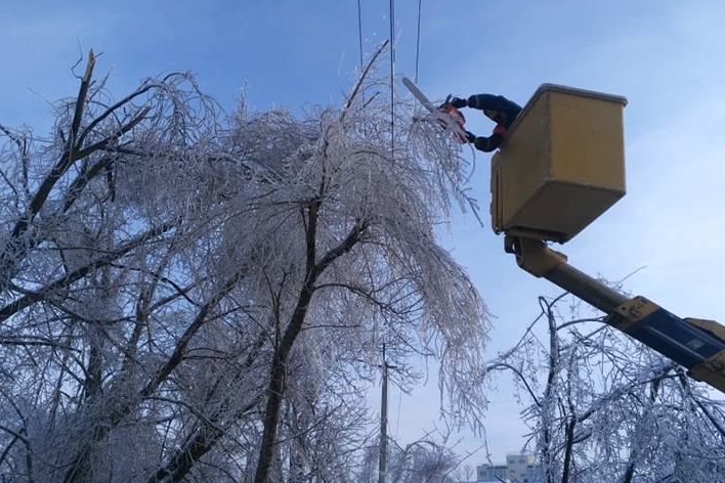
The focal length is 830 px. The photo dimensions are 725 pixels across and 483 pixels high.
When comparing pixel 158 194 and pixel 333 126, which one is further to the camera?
pixel 158 194

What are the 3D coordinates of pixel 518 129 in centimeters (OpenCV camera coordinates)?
(104, -75, 552)

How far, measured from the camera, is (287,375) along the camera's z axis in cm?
699

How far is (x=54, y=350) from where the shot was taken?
6585 mm

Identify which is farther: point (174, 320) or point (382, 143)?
point (174, 320)

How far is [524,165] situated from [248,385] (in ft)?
11.0

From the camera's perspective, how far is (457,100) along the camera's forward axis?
5798 mm

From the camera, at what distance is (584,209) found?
17.2ft

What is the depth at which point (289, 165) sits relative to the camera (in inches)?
231

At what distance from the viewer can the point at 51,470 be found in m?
7.01

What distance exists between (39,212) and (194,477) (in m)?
2.75

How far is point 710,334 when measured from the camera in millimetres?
6385

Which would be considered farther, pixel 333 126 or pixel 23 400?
pixel 23 400

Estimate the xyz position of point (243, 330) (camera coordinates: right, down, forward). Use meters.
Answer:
(-1.10, 0.82, 7.66)

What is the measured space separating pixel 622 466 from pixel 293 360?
336cm

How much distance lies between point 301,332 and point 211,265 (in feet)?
3.38

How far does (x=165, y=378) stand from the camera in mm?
7331

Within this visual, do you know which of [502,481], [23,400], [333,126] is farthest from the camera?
[502,481]

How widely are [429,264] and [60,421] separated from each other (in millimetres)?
3683

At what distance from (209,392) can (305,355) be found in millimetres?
966

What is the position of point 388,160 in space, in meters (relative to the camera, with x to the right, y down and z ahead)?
(0.18, -0.55, 5.56)

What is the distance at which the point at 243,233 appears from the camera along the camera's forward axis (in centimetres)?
606

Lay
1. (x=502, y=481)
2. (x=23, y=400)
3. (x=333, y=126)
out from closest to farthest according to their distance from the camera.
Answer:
1. (x=333, y=126)
2. (x=23, y=400)
3. (x=502, y=481)
